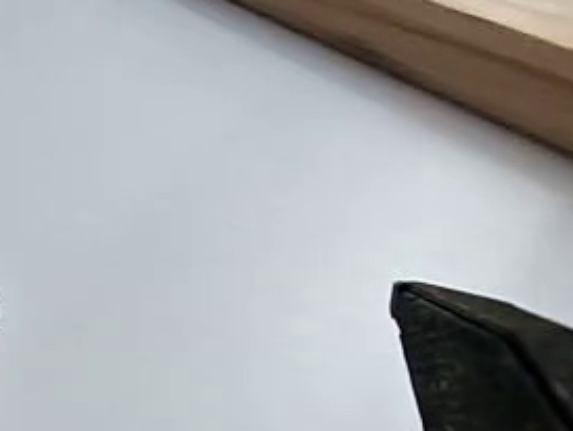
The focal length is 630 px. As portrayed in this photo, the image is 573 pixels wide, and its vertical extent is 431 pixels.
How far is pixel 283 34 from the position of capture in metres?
0.210

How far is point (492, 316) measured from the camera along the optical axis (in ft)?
0.261

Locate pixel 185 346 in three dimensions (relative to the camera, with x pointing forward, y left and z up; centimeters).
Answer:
(14.7, 2.4, -3.1)

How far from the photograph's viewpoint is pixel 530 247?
15.4 cm

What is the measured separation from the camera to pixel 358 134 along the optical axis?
181 millimetres

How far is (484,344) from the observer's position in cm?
7.6

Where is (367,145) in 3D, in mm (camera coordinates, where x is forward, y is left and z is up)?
(177, -21, 18)

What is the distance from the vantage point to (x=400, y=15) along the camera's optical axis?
0.596 ft

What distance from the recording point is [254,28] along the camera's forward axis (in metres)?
0.214

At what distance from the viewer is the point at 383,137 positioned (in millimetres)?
179

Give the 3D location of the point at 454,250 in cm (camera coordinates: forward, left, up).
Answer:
(15.5, -3.8, -0.8)

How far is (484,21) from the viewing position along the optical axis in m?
0.167
